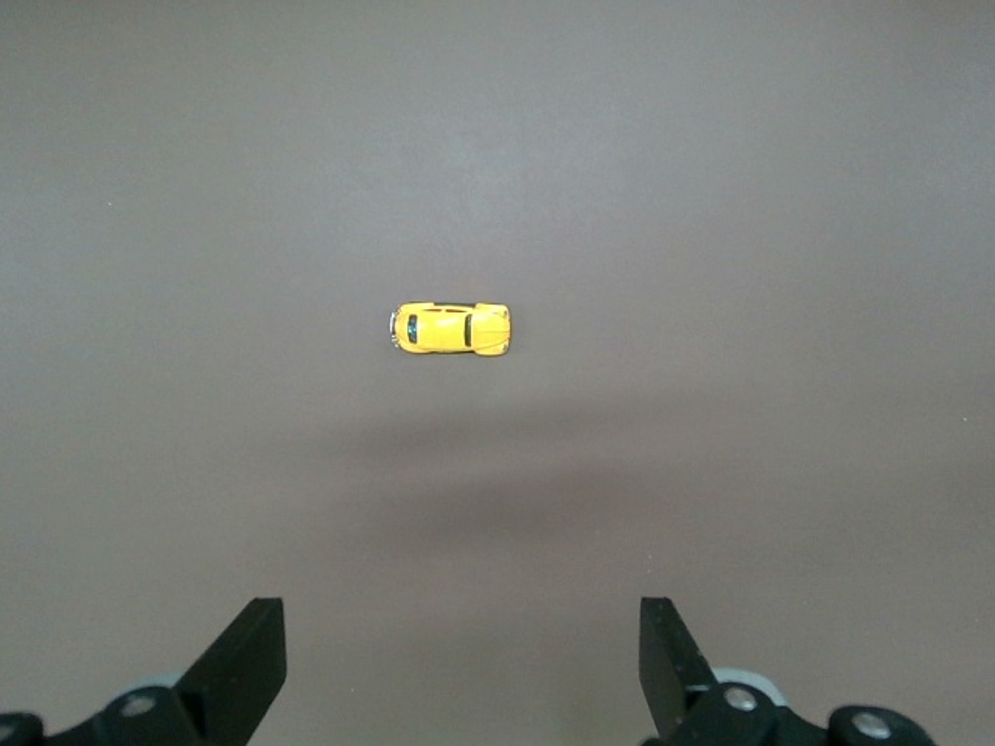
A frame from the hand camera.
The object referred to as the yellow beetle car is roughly four inches long.
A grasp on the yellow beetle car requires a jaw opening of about two inches.
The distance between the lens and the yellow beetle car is twenty-one inches.
